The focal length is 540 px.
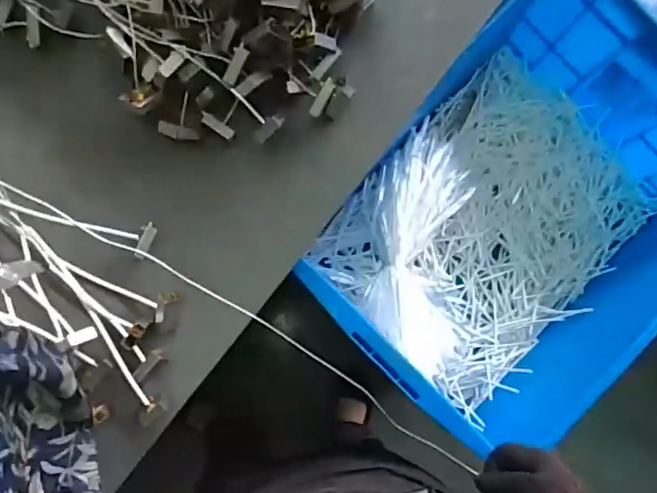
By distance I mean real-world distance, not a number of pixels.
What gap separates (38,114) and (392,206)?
1.448 ft

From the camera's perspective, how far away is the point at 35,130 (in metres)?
0.541

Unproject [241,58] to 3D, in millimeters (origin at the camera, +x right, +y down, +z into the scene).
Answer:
(-75, -156, 480)

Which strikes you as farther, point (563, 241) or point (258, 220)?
point (563, 241)

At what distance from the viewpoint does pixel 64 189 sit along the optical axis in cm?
54.6

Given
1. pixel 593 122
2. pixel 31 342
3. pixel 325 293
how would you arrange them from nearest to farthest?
pixel 31 342 → pixel 325 293 → pixel 593 122

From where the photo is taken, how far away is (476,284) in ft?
2.814

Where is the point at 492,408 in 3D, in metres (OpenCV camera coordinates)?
(0.233, 0.232, 0.757)

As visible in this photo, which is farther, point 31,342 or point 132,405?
point 132,405

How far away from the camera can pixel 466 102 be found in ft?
2.765

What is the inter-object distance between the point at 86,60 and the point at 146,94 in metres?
0.085

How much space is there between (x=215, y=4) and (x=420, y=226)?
0.394m

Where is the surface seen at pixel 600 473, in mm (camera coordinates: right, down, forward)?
(498, 419, 971)

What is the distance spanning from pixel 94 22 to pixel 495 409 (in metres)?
0.669

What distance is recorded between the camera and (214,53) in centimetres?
51.0

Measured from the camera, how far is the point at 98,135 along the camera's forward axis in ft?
1.804

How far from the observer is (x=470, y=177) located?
32.56 inches

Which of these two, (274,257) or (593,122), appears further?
(593,122)

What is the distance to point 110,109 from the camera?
1.789ft

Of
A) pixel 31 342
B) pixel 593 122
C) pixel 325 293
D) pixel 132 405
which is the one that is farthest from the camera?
pixel 593 122

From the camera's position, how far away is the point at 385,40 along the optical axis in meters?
0.578

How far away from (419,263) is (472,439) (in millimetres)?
318

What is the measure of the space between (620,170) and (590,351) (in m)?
0.308
